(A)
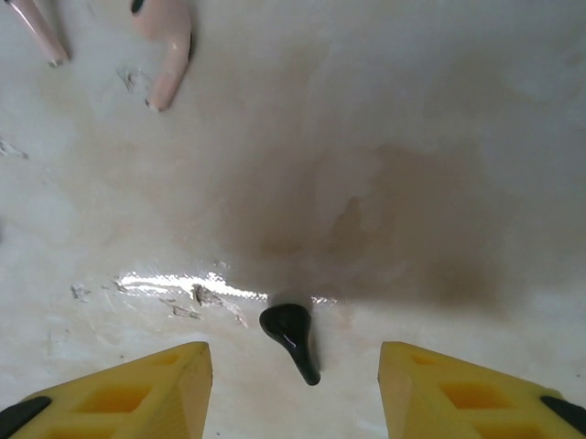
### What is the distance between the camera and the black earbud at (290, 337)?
113 millimeters

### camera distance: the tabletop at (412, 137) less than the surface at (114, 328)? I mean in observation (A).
Yes

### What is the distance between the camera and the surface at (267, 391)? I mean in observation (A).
131 millimeters

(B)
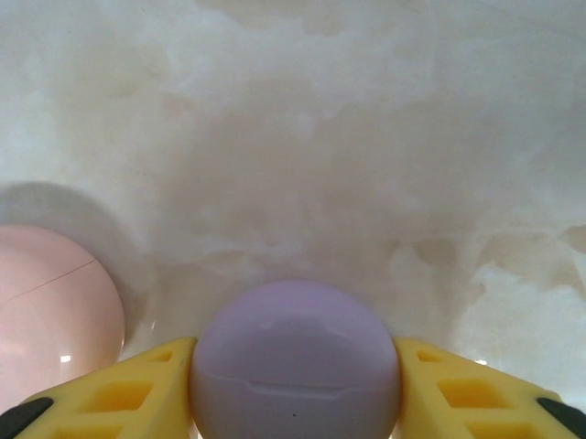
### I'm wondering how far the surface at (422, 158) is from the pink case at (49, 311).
91 millimeters

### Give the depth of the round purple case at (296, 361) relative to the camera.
74 millimeters

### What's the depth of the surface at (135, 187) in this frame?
90 millimeters

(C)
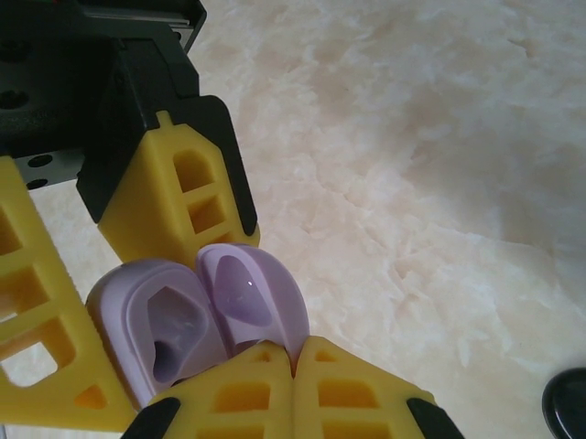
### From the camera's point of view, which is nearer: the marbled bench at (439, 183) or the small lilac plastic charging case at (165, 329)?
The small lilac plastic charging case

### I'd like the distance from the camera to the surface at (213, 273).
87 millimeters

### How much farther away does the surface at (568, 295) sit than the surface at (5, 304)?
161 millimeters

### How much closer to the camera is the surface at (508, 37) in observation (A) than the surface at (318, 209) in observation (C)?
223 millimeters

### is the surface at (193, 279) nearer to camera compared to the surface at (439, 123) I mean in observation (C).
Yes

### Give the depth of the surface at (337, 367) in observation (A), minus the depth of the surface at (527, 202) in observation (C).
-131 millimeters

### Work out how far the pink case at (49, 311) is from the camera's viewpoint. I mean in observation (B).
78 millimeters

